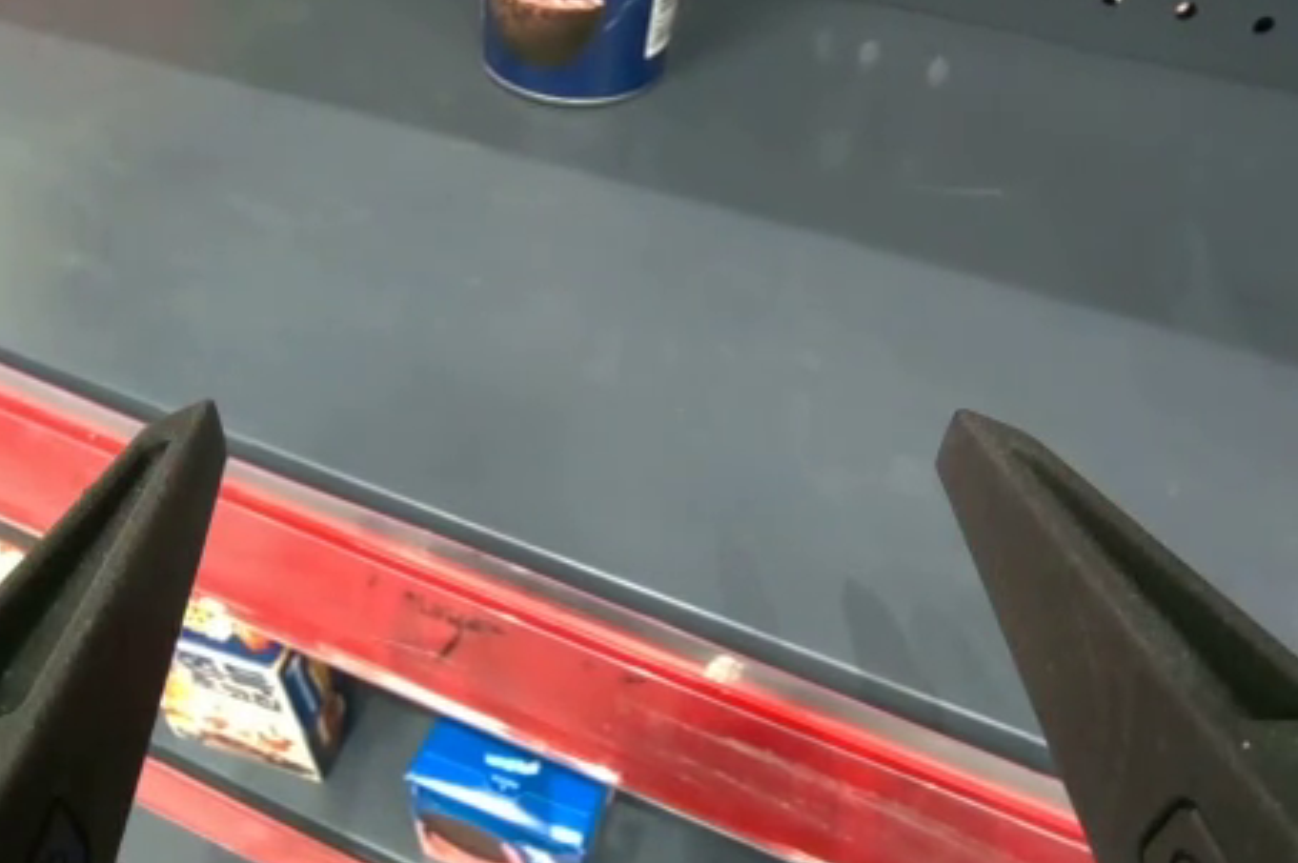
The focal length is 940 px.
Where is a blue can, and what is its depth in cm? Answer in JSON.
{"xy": [578, 7], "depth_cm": 31.2}
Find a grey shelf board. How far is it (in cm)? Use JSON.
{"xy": [624, 324], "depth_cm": 27.6}
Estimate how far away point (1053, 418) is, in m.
0.261
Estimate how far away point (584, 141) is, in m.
0.325
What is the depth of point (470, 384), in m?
0.261
